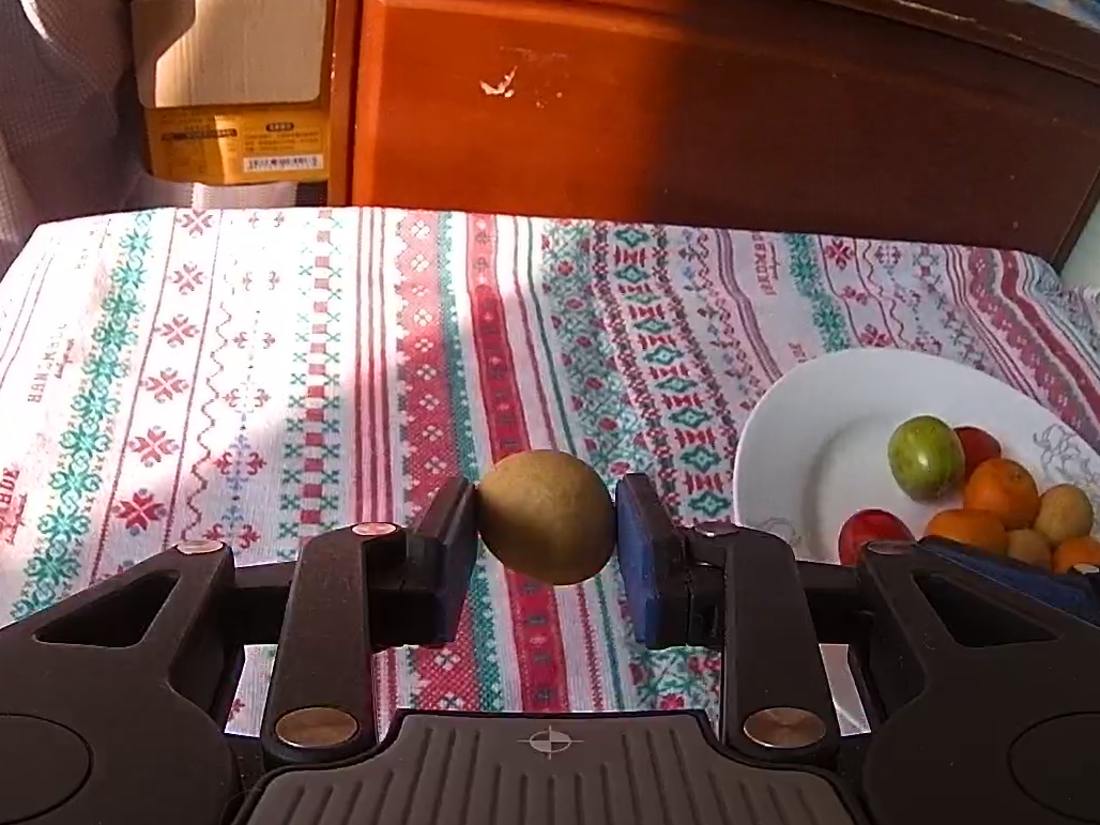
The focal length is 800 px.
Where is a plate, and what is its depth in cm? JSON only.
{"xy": [808, 452], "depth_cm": 29.0}
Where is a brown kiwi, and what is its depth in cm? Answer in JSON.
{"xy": [545, 515], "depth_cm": 13.3}
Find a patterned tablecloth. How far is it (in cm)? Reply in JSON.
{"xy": [253, 399], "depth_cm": 27.5}
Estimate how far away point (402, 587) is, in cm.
10.1
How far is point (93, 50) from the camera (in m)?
0.40
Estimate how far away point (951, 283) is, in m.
0.41
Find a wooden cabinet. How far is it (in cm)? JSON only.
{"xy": [713, 77], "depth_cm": 35.2}
